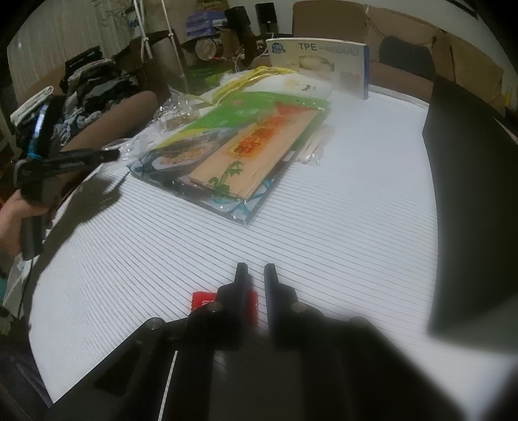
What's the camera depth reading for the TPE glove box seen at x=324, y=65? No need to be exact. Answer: I'd estimate 13 inches.
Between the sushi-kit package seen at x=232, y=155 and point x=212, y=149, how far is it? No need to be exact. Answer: It comes to 2 inches.
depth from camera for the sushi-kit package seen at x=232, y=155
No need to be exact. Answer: Around 8 inches.
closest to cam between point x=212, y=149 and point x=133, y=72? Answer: Point x=212, y=149 is closer.
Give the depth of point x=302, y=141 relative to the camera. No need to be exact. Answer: I'd estimate 9 inches.
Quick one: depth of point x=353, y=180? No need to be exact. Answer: I'd estimate 7 inches.
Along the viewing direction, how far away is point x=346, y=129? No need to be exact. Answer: Point x=346, y=129 sits about 10 inches away.
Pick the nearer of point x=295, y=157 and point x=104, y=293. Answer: Point x=104, y=293, I think.
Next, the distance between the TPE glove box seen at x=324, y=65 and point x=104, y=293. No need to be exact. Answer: Just about 21 inches.
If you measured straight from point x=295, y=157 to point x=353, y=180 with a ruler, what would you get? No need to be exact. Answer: Around 3 inches.
